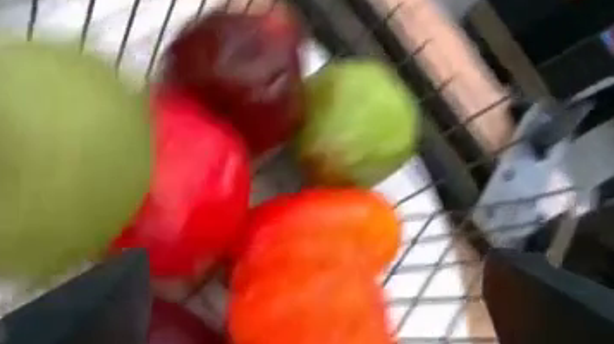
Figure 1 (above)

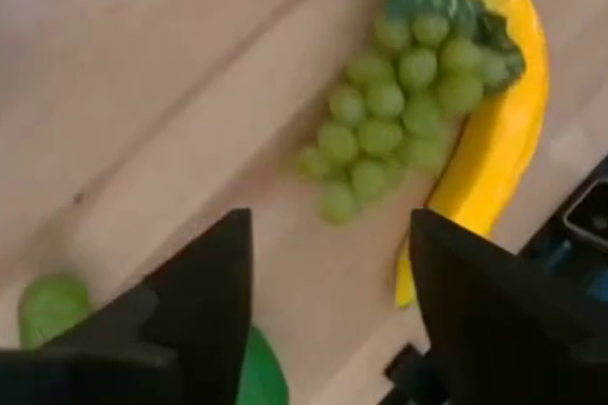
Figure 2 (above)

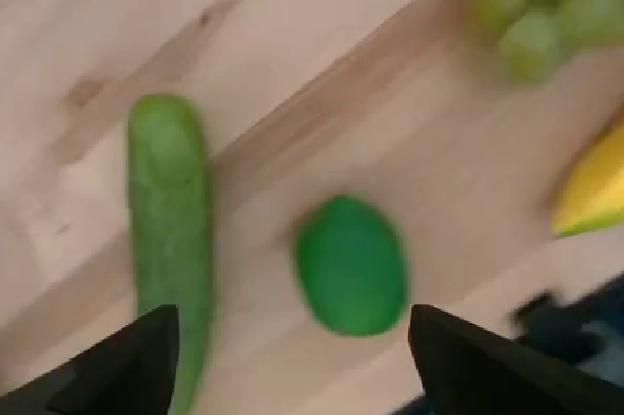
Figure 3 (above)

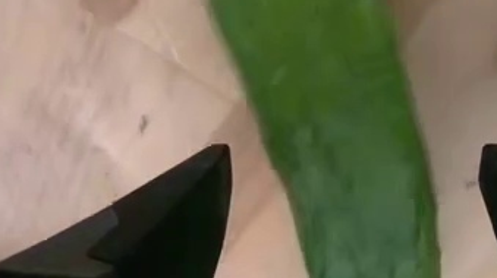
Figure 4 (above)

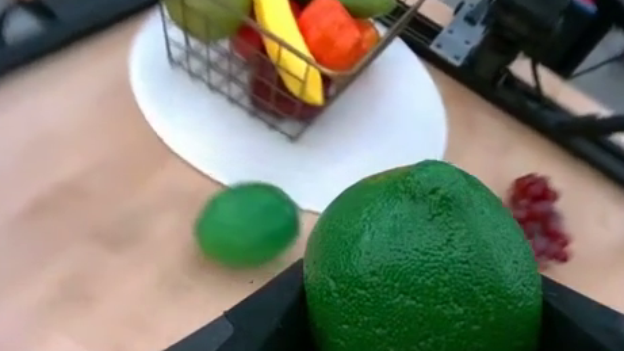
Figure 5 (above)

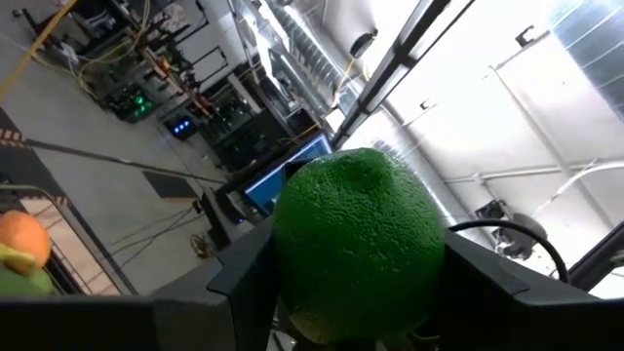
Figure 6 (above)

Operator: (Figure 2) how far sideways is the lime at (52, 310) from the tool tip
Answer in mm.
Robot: Left 104 mm.
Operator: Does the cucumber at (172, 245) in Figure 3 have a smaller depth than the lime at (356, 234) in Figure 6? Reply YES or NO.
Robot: NO.
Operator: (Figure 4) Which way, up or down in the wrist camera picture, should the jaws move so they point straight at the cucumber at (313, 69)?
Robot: Up.
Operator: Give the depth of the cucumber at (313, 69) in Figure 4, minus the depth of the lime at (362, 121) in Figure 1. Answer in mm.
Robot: -206 mm.
